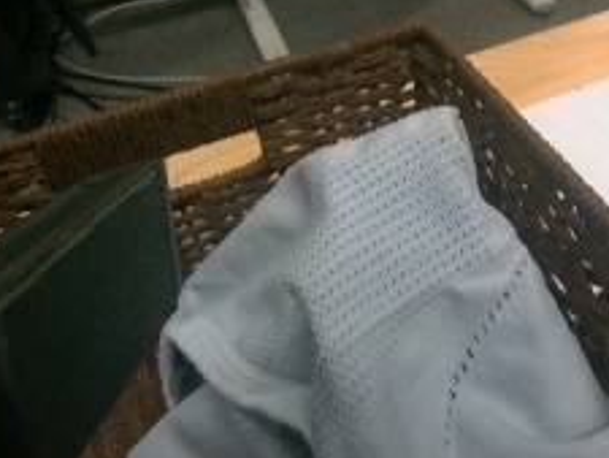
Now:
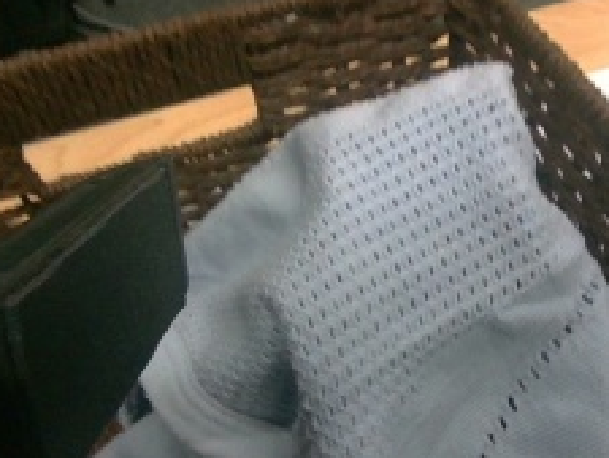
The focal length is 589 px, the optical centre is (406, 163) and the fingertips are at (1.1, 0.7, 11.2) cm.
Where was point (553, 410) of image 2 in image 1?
[500, 355]
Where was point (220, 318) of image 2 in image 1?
[250, 308]
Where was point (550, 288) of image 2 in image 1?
[491, 266]
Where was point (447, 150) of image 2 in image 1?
[412, 171]
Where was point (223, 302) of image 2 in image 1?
[251, 296]
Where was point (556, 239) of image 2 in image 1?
[493, 231]
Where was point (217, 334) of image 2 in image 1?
[249, 320]
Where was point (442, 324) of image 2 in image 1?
[415, 294]
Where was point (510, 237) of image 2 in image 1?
[460, 230]
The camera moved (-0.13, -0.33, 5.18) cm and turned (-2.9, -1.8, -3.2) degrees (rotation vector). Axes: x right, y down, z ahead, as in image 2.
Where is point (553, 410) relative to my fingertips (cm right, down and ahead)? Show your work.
In image 1: (500, 355)
Lens distortion: small
Without the rotation = (500, 355) rotated by (2.9, 1.8, 3.2) degrees = (508, 329)
Parallax in y = 329 - 410 = -81 px
Pixels from centre = 329 - 163 = 166 px
Depth = (focal length * move down - pixels from centre * move ahead) / parallax = (589 * (-0.33) - 166 * 5.18) / (-81) = (-194.37 - 859.88) / (-81) = -1054.25 / (-81) = 13.0 cm
Right of the camera = (x - centre x) * depth / focal length = (553 - 406) * 13.0 / 589 = 3.2 cm
Down from the camera = (y - centre y) * depth / focal length = (410 - 163) * 13.0 / 589 = 5.5 cm
Offset = (right, down, depth) - fingertips = (3.2, 5.5, 13.0) - (1.1, 0.7, 11.2) = (2.1, 4.8, 1.8) cm
Between the fingers? no
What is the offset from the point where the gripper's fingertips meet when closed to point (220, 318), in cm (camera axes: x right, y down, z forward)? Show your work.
In image 1: (250, 308)
Lens distortion: small
Without the rotation = (250, 308) rotated by (2.9, 1.8, 3.2) degrees = (264, 268)
Parallax in y = 268 - 318 = -50 px
Pixels from centre = 268 - 163 = 105 px
Depth = (focal length * move down - pixels from centre * move ahead) / parallax = (589 * (-0.33) - 105 * 5.18) / (-50) = (-194.37 - 543.9) / (-50) = -738.27 / (-50) = 14.8 cm
Right of the camera = (x - centre x) * depth / focal length = (220 - 406) * 14.8 / 589 = -4.7 cm
Down from the camera = (y - centre y) * depth / focal length = (318 - 163) * 14.8 / 589 = 3.9 cm
Offset = (right, down, depth) - fingertips = (-4.7, 3.9, 14.8) - (1.1, 0.7, 11.2) = (-5.8, 3.2, 3.6) cm
Between the fingers? no
